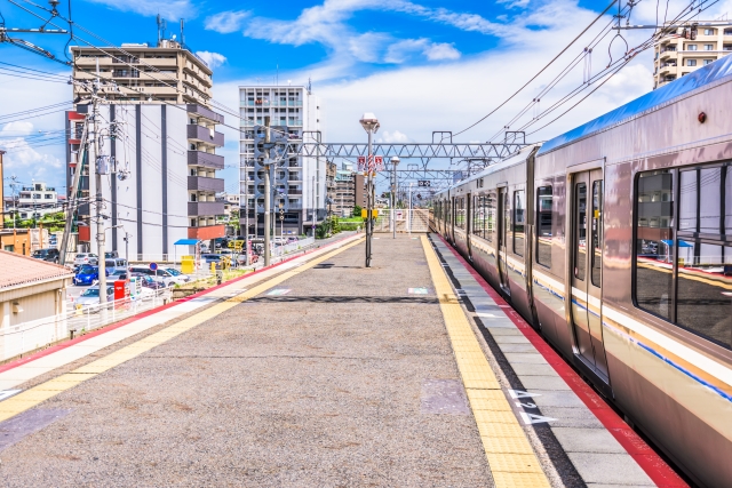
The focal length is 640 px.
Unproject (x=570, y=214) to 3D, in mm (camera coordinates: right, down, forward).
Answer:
(2677, -390, 8383)

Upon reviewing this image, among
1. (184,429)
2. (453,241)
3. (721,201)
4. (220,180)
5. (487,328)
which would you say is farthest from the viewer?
(220,180)

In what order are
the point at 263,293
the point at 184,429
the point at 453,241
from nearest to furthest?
the point at 184,429 < the point at 263,293 < the point at 453,241

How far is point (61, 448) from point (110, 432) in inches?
18.3

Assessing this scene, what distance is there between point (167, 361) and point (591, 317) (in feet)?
17.9

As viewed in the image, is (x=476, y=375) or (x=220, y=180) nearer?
(x=476, y=375)

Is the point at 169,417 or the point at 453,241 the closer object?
the point at 169,417

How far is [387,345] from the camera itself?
958cm

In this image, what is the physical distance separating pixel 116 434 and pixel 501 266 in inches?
420

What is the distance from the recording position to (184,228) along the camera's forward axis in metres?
56.3

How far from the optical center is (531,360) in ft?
28.0

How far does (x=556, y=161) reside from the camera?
9.16m

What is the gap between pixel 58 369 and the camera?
819cm

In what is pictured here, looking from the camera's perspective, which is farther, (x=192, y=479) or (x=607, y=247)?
(x=607, y=247)

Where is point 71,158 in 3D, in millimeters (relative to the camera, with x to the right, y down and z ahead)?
(-25827, -7522, 56062)

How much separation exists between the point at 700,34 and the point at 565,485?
6866 centimetres

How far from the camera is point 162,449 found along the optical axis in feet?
18.0

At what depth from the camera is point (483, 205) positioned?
18625 millimetres

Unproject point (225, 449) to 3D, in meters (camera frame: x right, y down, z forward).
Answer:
(-1.21, 1.77, 5.50)

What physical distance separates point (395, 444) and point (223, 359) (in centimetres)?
381

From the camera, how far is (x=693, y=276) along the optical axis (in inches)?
178

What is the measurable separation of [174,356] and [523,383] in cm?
476

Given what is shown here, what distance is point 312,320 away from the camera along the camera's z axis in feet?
38.2
